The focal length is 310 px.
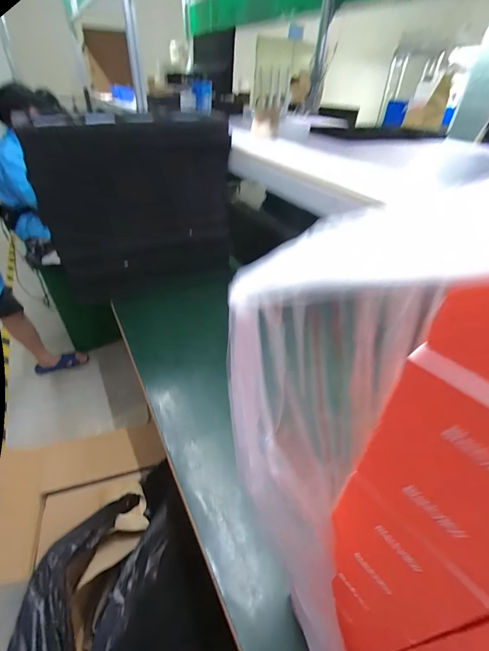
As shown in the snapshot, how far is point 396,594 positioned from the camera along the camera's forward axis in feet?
0.743

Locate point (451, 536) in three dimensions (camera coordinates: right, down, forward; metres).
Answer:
(0.113, 0.115, 0.169)

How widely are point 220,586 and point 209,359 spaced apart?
0.728 meters

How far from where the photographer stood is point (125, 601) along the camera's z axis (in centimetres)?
50.1

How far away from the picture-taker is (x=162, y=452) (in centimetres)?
96.7

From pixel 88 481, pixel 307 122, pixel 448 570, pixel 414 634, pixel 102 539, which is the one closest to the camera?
pixel 448 570

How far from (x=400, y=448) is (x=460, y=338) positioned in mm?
78

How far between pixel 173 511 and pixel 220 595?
0.224m

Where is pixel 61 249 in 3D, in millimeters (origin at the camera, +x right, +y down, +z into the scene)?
(-501, -209, 850)

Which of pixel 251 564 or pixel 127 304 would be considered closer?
pixel 251 564

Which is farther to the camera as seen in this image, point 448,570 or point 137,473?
point 137,473

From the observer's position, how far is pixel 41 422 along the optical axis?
1456mm

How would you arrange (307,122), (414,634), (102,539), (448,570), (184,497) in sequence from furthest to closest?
1. (307,122)
2. (102,539)
3. (184,497)
4. (414,634)
5. (448,570)

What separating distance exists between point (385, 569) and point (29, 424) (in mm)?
1669

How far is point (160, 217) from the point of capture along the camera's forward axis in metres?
0.886

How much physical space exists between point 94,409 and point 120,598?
1.168 metres

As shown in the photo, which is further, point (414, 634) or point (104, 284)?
point (104, 284)

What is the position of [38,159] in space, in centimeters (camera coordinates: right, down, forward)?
(-44.8, -36.2, 67.4)

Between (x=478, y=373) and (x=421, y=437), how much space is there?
0.050 metres

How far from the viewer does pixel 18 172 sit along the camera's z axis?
1598 millimetres

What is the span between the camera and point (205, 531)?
479 millimetres

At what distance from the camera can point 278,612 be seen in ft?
1.403

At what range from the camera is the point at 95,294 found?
0.984 metres
